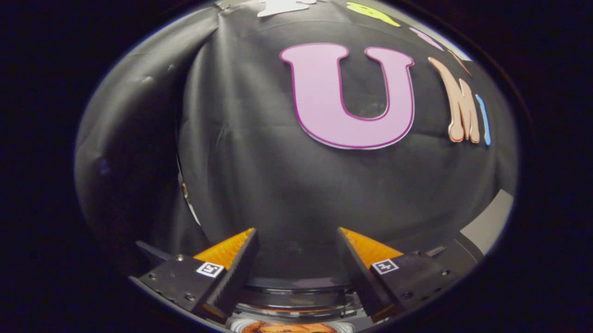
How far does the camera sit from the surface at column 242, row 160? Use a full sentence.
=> The camera is separated from the surface at column 242, row 160 by 0.319 meters.
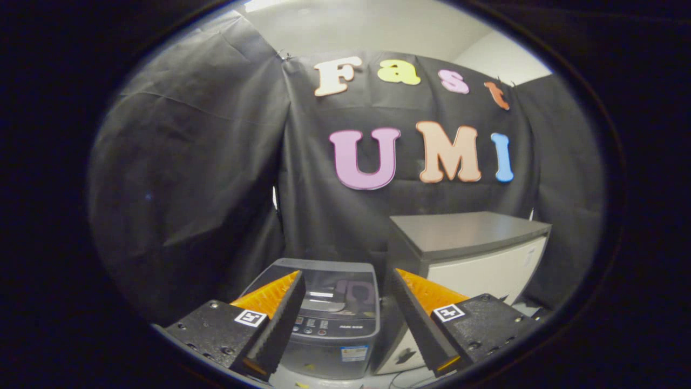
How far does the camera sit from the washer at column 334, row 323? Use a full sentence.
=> The camera is separated from the washer at column 334, row 323 by 0.339 meters.
